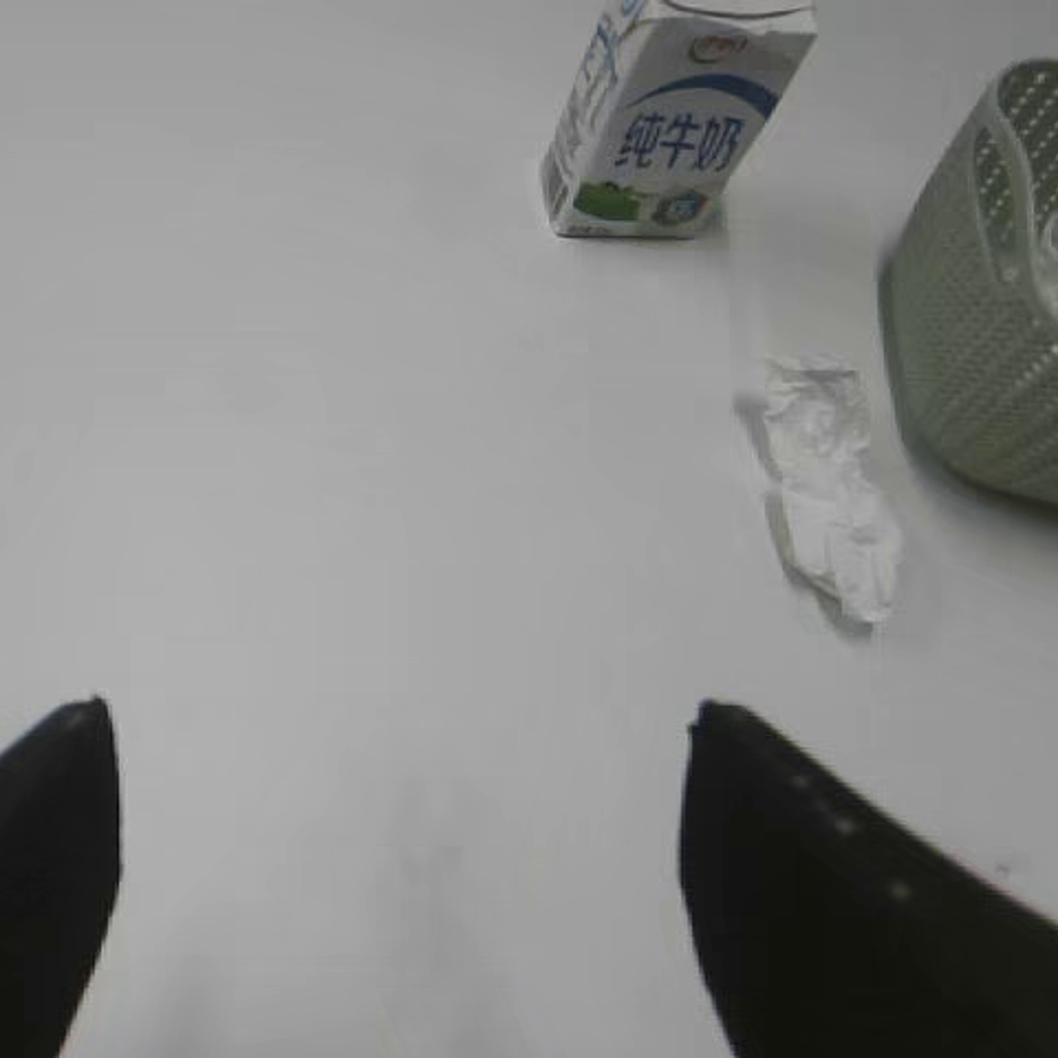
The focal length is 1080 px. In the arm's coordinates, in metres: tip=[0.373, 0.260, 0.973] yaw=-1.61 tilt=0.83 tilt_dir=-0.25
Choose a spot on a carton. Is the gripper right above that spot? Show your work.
Carton: pixel (675, 124)
Spot straight below the gripper: (221, 930)
Offset right in the image ~ 0.142 m
Offset up in the image ~ 0.281 m
Image right, in the arm's axes = (cos(yaw), sin(yaw)) = (cos(-1.61), sin(-1.61)) = (-0.039, -0.999)
Image up, in the arm's axes = (-sin(yaw), cos(yaw)) = (0.999, -0.039)
Move = offset right * image right + offset up * image up = 0.142 * (-0.039, -0.999) + 0.281 * (0.999, -0.039) = (0.275, -0.153) m
Target = tip + move = (0.373, 0.260) + (0.275, -0.153) = (0.648, 0.107) m
Length of the move = sqrt(0.275**2 + (-0.153)**2) = 0.315 m
Lined up (within 0.02 m)? 0.315 >= 0.02, so no
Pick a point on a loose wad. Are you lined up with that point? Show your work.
Loose wad: pixel (827, 481)
Spot straight below the gripper: (221, 930)
Offset right in the image ~ 0.206 m
Offset up in the image ~ 0.157 m
Image right, in the arm's axes = (cos(yaw), sin(yaw)) = (cos(-1.61), sin(-1.61)) = (-0.039, -0.999)
Image up, in the arm's axes = (-sin(yaw), cos(yaw)) = (0.999, -0.039)
Move = offset right * image right + offset up * image up = 0.206 * (-0.039, -0.999) + 0.157 * (0.999, -0.039) = (0.149, -0.212) m
Target = tip + move = (0.373, 0.260) + (0.149, -0.212) = (0.522, 0.048) m
Length of the move = sqrt(0.149**2 + (-0.212)**2) = 0.259 m
Lined up (within 0.02 m)? 0.259 >= 0.02, so no
